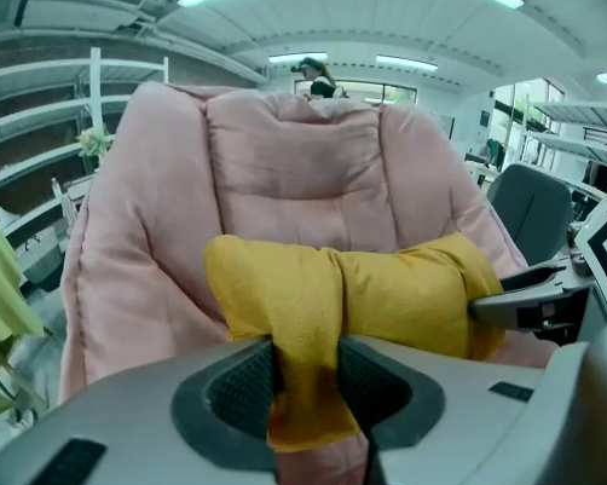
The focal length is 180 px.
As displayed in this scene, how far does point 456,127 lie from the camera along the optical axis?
3.447 m

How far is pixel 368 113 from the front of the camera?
1.099ft

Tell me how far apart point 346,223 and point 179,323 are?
0.306 m

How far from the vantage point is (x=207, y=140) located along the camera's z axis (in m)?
0.251

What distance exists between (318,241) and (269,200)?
0.368 feet

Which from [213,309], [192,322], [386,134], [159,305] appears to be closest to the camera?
[159,305]

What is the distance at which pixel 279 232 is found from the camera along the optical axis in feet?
0.985

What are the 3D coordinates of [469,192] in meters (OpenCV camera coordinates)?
(0.320, -0.098, 0.276)

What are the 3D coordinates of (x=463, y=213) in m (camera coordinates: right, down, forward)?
(0.301, -0.056, 0.279)

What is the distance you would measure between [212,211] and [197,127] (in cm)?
13.6

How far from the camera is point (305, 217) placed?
327mm

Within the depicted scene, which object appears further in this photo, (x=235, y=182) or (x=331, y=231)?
(x=331, y=231)

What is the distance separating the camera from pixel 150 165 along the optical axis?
0.555 ft

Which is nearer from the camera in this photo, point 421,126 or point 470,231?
point 470,231

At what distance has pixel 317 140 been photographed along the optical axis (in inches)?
11.61

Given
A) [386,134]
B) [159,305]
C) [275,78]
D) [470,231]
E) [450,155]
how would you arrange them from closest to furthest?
[159,305]
[470,231]
[450,155]
[386,134]
[275,78]

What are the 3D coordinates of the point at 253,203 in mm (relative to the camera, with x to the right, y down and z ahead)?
(-81, -63, 287)

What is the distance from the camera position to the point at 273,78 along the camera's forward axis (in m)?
3.507

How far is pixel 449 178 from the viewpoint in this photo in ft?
0.958

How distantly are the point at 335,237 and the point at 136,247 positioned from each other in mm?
296

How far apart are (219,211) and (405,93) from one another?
560.5cm

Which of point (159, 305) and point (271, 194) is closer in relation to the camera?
point (159, 305)

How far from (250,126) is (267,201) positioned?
12.7cm
